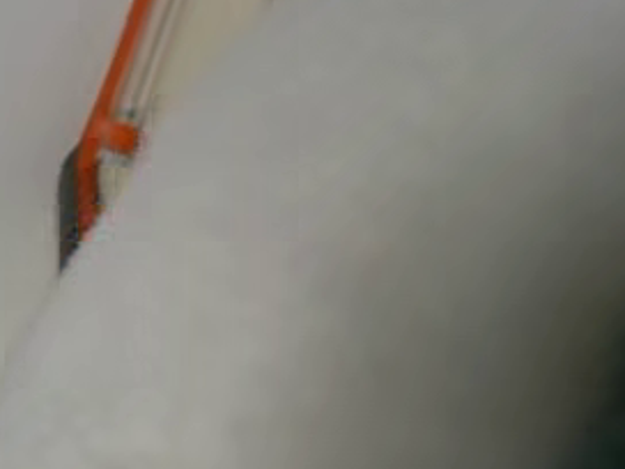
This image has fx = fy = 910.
depth margin the surface at <136, 10> over the surface at <531, 293>: 17.4 inches
the surface at <598, 104> depth value: 2.4 inches
the surface at <497, 341> camera depth: 2.2 inches
measured depth of the surface at <534, 251>: 2.3 inches
point-to-point distance the surface at <497, 341>–the surface at <136, 10>: 18.5 inches
